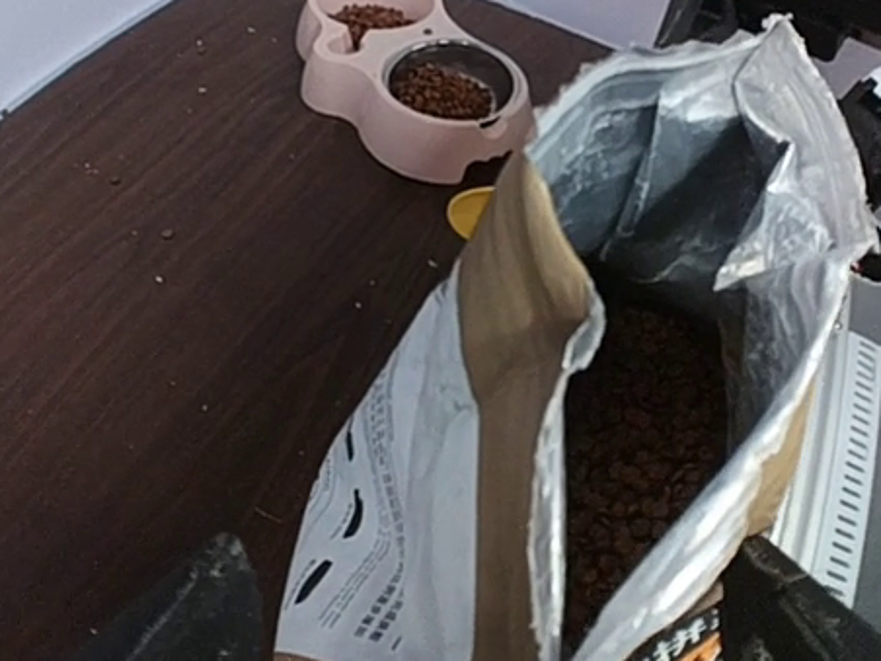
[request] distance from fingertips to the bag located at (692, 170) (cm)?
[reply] 15.8
